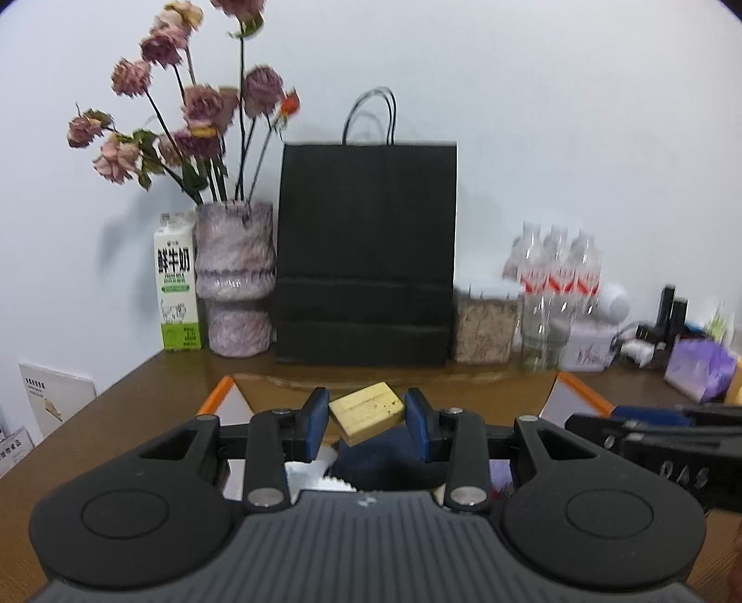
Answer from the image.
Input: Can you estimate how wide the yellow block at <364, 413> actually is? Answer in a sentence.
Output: A gripper closing on the yellow block at <364, 413> needs an opening of about 0.028 m.
